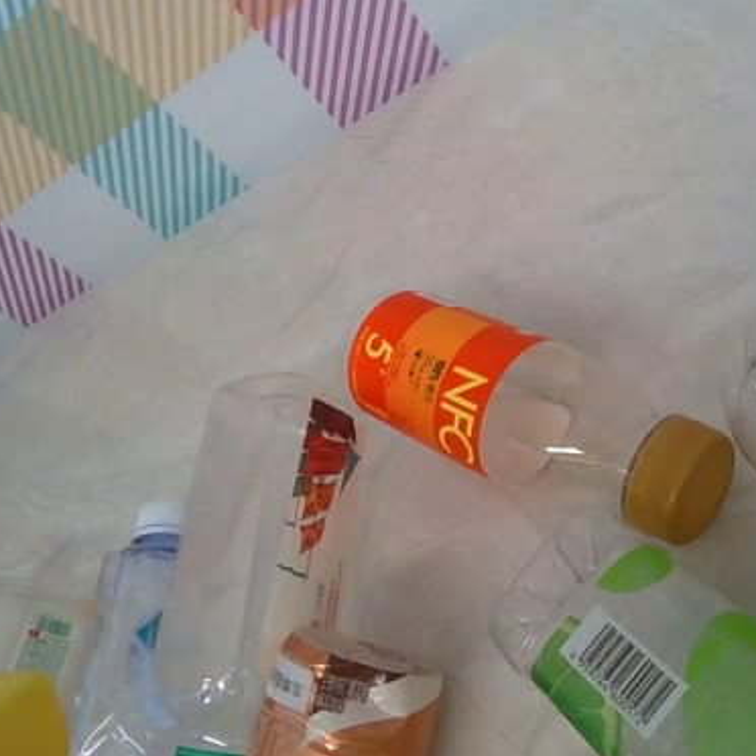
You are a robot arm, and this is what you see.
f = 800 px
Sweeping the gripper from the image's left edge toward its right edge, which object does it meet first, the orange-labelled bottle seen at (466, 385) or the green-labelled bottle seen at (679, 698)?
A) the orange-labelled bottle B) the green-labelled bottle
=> A)
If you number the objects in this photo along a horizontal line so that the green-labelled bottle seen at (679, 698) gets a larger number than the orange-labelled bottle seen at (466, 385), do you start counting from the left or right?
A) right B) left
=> B)
